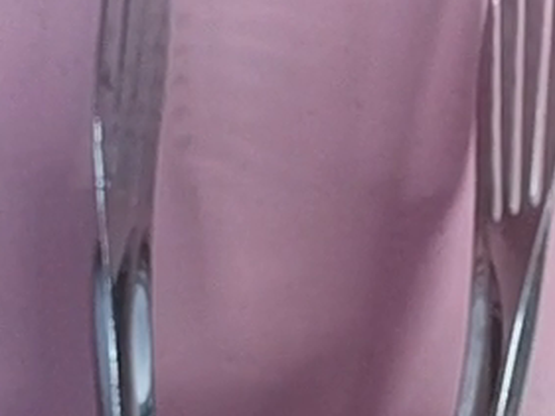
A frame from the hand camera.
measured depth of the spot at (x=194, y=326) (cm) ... 11
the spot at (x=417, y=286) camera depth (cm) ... 11
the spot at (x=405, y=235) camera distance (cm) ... 12
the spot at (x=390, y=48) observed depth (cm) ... 12
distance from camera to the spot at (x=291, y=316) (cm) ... 11
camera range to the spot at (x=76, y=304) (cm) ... 11
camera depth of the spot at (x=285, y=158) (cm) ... 12
